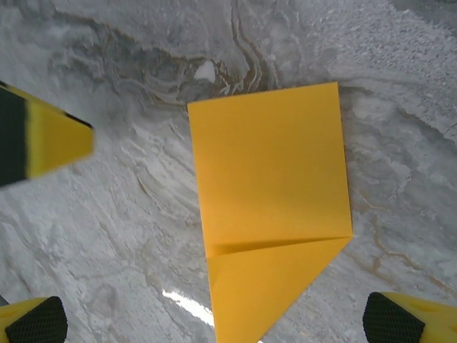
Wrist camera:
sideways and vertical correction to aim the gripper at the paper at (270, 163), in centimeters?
right by 3.7 cm, up by 0.2 cm

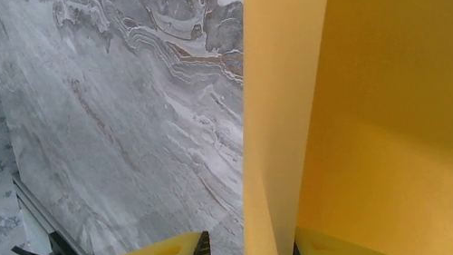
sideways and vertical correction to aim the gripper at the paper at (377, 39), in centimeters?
right by 4.2 cm, up by 4.5 cm

